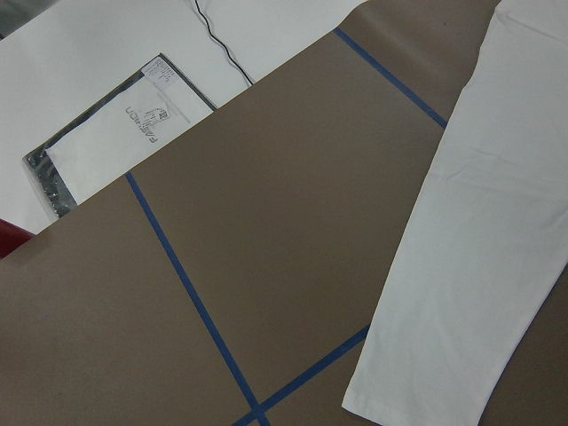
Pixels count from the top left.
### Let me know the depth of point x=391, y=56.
61.6 cm

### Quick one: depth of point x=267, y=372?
48.2 cm

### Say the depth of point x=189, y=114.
79.5 cm

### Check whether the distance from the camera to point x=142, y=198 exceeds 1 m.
No

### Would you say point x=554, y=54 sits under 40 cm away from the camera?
No

